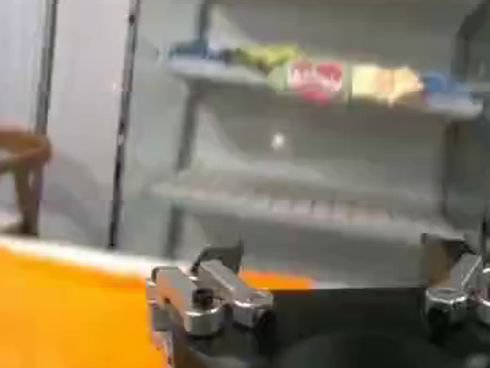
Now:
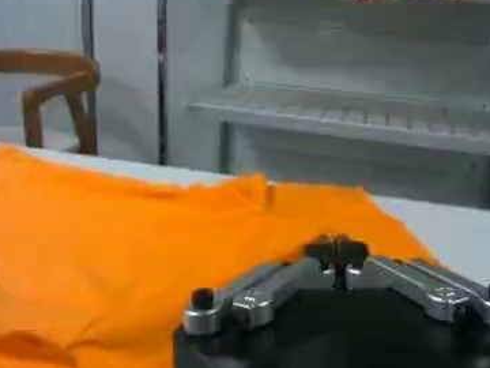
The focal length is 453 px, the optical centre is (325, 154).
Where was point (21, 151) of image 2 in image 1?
out of view
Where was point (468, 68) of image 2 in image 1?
[406, 163]
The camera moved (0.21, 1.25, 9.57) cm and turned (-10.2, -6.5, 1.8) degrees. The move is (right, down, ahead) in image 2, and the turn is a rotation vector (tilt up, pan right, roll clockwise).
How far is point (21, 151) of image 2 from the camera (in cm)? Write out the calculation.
Match in image 1: out of view, so can't triangulate
Depth ≈ 54.3 cm
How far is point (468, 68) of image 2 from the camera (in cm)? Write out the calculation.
Match in image 1: (406, 163)
Lens distortion: small
With the camera's turn undone = (406, 163) rotated by (10.2, 6.5, -1.8) degrees = (461, 77)
Shift in y = 77 − 68 = 9 px, too small to triangulate
Depth ≈ 141.1 cm
